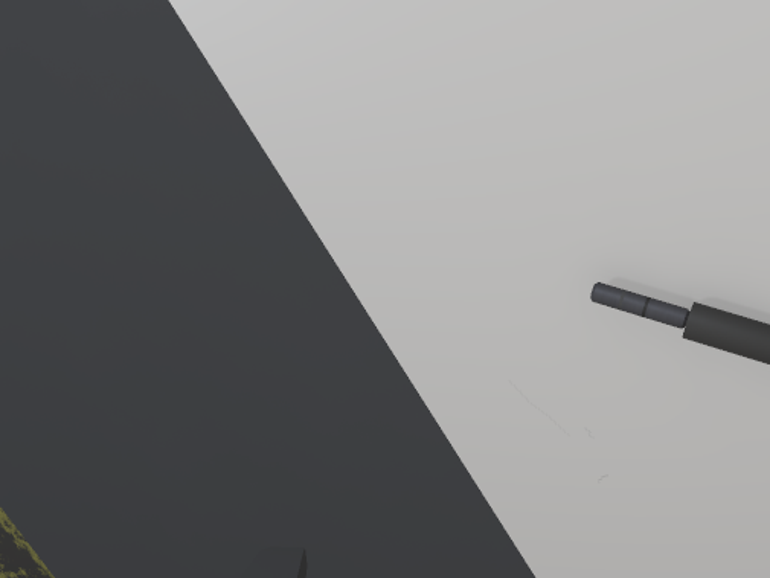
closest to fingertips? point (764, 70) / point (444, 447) Point (764, 70)
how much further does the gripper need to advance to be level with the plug Around 5.5 inches
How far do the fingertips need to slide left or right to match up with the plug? Right: 2.2 inches
